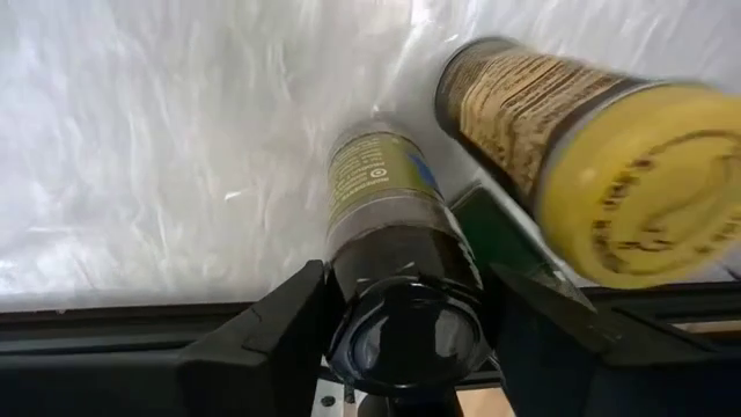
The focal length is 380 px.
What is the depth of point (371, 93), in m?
0.17
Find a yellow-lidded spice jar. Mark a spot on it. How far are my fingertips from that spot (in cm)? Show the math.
Where the fingertips would meet: pixel (408, 277), depth: about 11.0 cm
Yellow-lidded spice jar: pixel (610, 145), depth: about 7.9 cm
Forward = object depth - fingertip depth = 7.9 - 11.0 = -3.1 cm
Right of the fingertips: about 4.1 cm
Down from the fingertips: about -3.3 cm
Straight-line distance = sqrt(forward^2 + right^2 + down^2) = sqrt((-3.1)^2 + 4.1^2 + (-3.3)^2) = 6.1 cm
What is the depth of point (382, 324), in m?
0.09
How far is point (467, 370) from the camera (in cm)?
9.4
